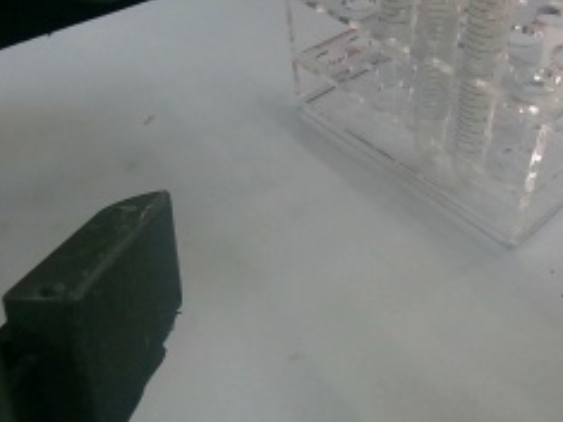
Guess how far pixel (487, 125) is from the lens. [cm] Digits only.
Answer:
20.8
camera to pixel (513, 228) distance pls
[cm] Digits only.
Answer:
22.3
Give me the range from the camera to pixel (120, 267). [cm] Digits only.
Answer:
8.0
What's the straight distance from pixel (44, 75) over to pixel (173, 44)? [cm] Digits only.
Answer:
8.7
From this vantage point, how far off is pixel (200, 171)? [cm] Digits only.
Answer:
28.2
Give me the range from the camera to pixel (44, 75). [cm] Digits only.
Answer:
36.8
